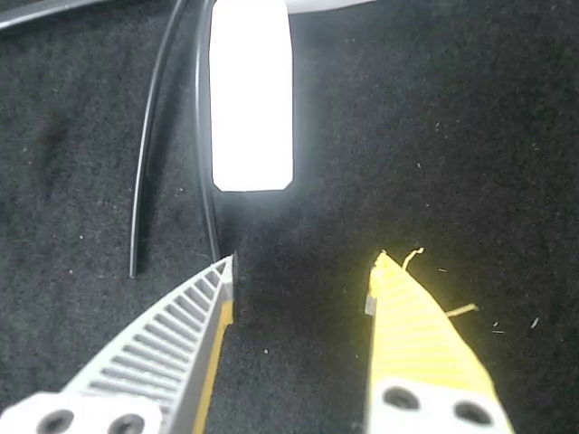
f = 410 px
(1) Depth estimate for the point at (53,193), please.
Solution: 13.8cm.
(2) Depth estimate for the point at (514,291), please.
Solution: 14.1cm.
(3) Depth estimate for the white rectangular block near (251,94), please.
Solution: 10.6cm.
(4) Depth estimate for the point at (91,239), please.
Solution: 13.9cm.
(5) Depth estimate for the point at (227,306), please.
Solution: 11.0cm.
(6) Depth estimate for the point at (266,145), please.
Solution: 10.8cm.
